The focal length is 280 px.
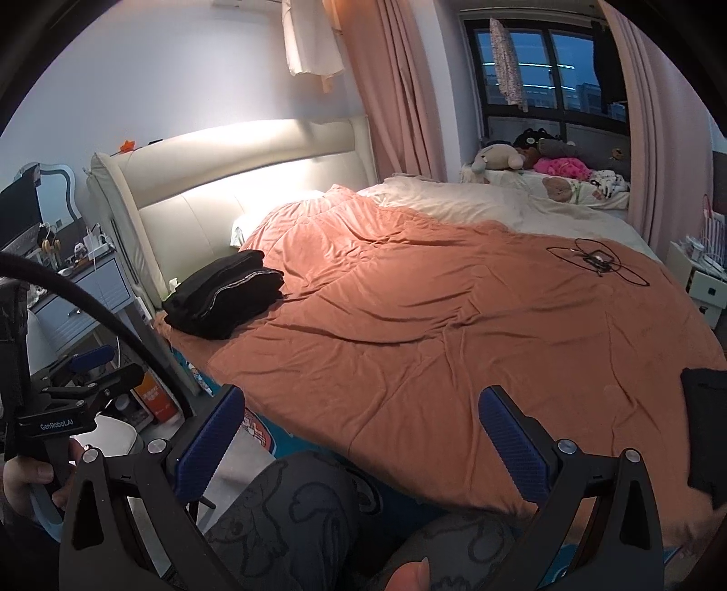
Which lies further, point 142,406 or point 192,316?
point 142,406

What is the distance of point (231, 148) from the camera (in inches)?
41.94

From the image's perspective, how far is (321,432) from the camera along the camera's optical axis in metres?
0.389

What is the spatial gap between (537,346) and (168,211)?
122.4cm

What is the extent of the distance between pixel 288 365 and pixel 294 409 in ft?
0.364

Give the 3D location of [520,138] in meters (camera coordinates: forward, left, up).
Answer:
(1.542, -1.132, 1.198)

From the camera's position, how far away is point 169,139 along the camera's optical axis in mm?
839

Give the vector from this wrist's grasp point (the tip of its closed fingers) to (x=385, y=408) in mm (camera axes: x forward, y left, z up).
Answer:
(282, -36, -112)

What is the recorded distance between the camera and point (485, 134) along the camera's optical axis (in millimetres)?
1849

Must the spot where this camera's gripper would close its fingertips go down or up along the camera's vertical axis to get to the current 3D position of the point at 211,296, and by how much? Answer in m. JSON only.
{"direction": "up", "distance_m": 0.065}

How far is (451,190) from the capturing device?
50.02 inches

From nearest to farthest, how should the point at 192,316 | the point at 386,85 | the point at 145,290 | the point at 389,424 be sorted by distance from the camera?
1. the point at 389,424
2. the point at 192,316
3. the point at 145,290
4. the point at 386,85

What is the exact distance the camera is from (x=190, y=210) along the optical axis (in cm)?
95.3

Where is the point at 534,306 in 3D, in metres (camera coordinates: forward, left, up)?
(0.559, -0.386, 0.006)

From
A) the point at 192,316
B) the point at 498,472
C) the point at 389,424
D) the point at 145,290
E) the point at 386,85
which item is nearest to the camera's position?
the point at 498,472

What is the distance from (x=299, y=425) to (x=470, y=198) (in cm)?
113.2

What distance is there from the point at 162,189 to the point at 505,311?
1224 millimetres

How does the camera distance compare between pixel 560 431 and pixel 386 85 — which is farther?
pixel 386 85

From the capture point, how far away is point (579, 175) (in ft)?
3.810

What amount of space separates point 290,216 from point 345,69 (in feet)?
4.344

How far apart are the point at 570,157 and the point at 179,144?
6.719 feet

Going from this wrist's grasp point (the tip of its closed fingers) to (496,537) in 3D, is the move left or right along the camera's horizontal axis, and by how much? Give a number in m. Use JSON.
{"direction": "right", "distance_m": 0.146}

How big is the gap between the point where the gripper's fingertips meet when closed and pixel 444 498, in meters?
0.256

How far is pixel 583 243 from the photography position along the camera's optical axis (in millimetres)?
774

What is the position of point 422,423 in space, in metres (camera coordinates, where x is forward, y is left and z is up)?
(0.373, -0.086, -0.159)

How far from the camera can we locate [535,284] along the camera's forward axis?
2.055 ft

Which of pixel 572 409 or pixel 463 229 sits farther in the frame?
pixel 463 229
